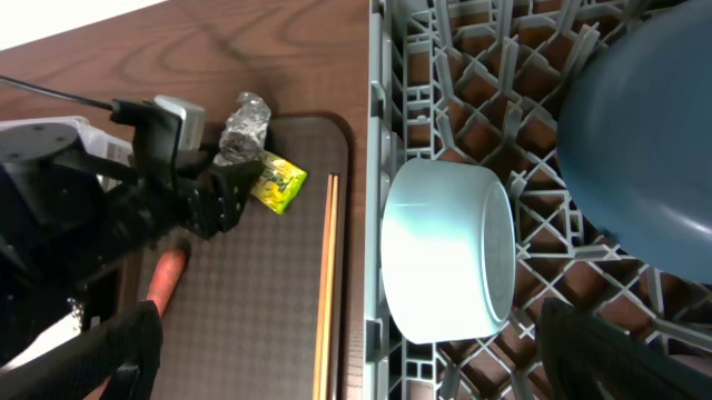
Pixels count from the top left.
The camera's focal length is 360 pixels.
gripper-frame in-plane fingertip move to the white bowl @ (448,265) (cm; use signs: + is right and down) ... (5, 4)
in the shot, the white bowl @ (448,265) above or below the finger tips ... above
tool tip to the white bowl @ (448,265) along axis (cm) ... 8
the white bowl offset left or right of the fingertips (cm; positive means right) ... 5
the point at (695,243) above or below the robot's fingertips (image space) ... above
